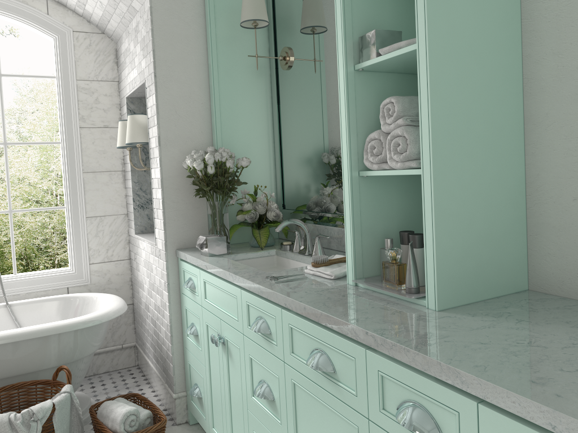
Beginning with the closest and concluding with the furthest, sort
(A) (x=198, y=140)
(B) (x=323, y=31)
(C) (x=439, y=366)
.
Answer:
(C) (x=439, y=366)
(B) (x=323, y=31)
(A) (x=198, y=140)

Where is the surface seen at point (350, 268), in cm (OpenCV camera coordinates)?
(25, 29, 199)

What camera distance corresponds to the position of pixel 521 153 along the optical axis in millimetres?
1759

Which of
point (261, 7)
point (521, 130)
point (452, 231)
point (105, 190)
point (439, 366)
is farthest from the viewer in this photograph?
point (105, 190)

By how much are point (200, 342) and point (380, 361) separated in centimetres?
176

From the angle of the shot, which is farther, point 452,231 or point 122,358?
point 122,358

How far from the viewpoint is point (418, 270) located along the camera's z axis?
1838 mm

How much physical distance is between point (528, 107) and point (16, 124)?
27.9ft

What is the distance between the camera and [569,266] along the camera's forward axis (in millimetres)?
1650

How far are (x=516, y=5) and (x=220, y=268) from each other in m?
1.70

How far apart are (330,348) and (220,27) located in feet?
7.71

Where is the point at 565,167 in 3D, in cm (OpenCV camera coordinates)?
(91, -9, 164)

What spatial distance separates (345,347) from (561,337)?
601 mm

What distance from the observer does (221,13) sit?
10.7 feet

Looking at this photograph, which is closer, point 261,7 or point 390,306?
point 390,306

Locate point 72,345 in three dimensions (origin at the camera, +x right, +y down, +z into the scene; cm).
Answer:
(-135, 94, 312)

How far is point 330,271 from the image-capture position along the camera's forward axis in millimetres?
2136

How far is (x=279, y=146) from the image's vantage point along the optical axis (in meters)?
3.39

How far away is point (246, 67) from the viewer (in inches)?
132

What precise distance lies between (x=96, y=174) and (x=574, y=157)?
3.54 meters

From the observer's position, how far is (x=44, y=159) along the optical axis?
8.51 meters

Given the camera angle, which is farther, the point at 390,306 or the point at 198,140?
the point at 198,140

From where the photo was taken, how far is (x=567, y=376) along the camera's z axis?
3.51 ft
